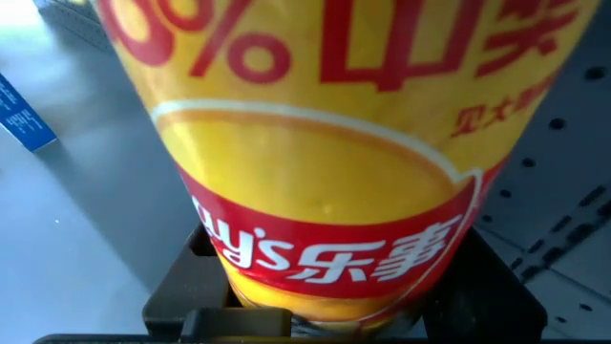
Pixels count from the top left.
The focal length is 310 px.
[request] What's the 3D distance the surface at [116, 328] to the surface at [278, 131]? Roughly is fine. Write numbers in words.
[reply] Twenty-six centimetres.
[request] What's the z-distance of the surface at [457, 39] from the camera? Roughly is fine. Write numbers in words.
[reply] Three centimetres.
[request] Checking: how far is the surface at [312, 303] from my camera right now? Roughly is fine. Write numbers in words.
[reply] Seven centimetres.
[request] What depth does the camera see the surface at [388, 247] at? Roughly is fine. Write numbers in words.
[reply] Six centimetres.
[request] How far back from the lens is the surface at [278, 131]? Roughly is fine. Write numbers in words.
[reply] Four centimetres.
